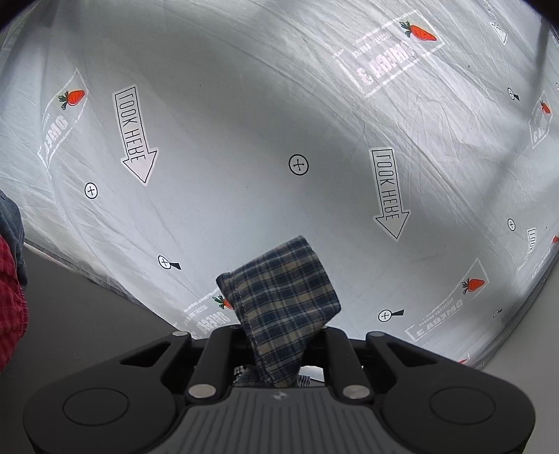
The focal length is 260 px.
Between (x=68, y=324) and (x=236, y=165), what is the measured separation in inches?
15.64

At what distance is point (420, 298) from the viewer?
1.439 feet

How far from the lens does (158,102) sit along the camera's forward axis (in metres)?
0.302

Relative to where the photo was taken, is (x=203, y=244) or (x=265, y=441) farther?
(x=203, y=244)

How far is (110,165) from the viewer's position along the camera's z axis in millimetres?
338

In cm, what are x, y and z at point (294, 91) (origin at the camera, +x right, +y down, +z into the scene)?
(2.3, -22.1, 31.2)

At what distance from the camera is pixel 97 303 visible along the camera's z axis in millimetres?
418

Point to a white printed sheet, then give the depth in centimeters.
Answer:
[245,122], 32.3 centimeters

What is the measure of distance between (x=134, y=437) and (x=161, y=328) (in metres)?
0.496

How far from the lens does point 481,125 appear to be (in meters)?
0.346

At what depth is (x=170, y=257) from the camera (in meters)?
0.407

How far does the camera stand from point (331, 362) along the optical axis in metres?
0.074

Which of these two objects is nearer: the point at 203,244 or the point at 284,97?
the point at 284,97

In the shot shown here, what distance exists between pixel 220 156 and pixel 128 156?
149 millimetres

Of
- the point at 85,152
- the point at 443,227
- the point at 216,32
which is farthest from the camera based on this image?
the point at 443,227

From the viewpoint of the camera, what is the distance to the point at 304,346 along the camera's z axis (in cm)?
9.8

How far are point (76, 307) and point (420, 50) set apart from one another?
0.761 meters

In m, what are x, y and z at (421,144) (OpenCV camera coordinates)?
(0.238, -0.177, 0.359)
